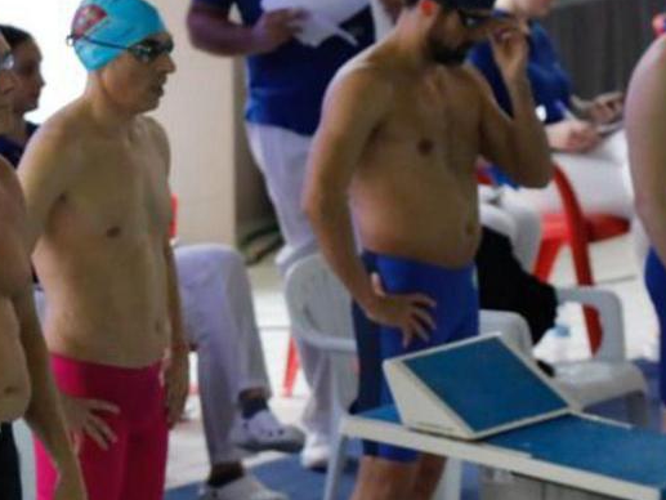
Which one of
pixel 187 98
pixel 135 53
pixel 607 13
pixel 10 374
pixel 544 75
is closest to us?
pixel 10 374

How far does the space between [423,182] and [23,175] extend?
4.22 ft

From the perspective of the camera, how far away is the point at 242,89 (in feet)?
67.6

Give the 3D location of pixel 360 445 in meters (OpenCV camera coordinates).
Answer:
(0.08, 0.60, 12.97)

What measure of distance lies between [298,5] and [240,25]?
0.29m

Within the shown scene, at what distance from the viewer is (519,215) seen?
1414cm

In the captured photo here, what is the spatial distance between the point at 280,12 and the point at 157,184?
345 cm

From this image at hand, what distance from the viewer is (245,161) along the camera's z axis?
2099 centimetres

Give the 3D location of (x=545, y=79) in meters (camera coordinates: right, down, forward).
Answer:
(0.76, -0.61, 15.28)

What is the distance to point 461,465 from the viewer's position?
39.4 ft

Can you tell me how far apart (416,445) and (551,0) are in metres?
7.24

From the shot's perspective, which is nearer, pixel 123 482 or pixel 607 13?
pixel 123 482

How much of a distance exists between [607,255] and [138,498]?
12085 mm

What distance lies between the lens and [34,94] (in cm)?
1002

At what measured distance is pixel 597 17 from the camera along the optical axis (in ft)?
75.3

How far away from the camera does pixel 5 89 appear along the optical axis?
6741 mm

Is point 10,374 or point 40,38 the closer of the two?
point 10,374

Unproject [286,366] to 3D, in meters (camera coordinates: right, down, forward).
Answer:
(-0.17, 0.42, 15.16)

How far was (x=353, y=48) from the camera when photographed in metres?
12.3

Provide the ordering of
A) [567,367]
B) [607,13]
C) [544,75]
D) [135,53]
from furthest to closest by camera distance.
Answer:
[607,13] > [544,75] > [567,367] > [135,53]

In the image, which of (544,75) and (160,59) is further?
(544,75)

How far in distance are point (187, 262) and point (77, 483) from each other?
498cm

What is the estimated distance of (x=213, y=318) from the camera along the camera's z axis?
12.0m
